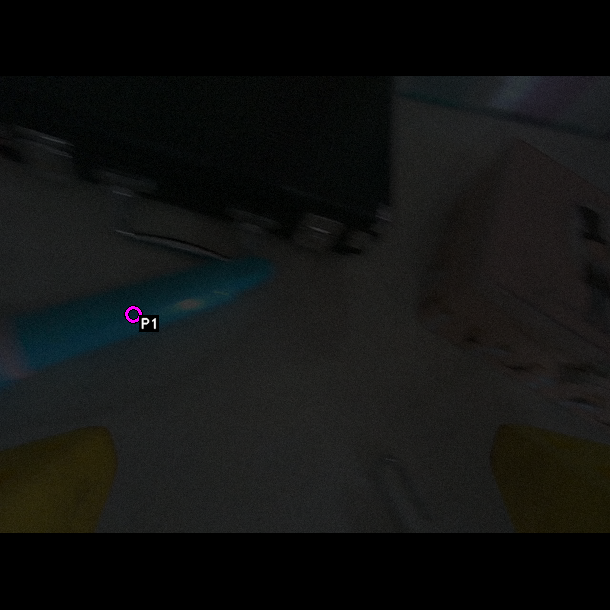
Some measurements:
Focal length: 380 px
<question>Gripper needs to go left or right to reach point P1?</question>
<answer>left</answer>
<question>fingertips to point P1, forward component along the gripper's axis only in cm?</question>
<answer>13.7</answer>
